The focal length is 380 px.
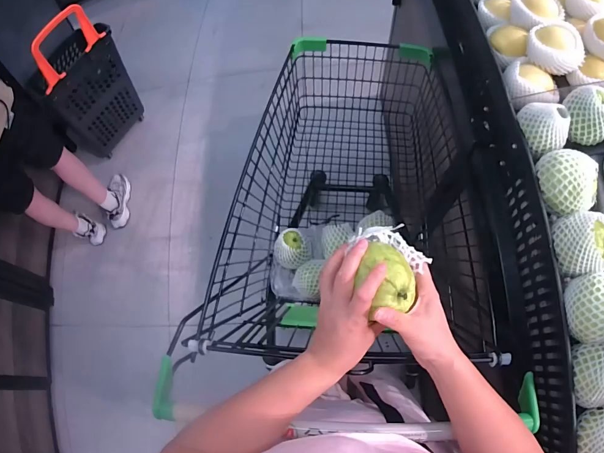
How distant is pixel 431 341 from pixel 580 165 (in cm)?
33.2

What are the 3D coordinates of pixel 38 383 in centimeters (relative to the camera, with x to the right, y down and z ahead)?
(-122.3, 68.1, 128.4)

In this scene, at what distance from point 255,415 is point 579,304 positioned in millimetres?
421

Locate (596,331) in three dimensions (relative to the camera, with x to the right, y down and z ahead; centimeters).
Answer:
(37.0, 13.8, 35.9)

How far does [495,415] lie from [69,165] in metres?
1.502

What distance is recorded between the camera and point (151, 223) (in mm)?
1578

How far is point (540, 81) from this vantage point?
0.498m

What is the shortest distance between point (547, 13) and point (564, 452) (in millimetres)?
732

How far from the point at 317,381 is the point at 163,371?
225 millimetres

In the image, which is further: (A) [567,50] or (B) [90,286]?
(B) [90,286]

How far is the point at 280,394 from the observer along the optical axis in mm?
392

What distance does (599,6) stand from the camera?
43.6 cm

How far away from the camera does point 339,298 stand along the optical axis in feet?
1.289

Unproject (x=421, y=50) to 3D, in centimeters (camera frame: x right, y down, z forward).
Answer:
(27.7, -43.3, 81.3)

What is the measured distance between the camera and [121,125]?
1.624 metres

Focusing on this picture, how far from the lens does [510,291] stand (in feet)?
1.733

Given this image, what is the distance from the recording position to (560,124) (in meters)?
0.450

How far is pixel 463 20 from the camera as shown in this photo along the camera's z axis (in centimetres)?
66.8

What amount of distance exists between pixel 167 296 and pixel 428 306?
1311 millimetres
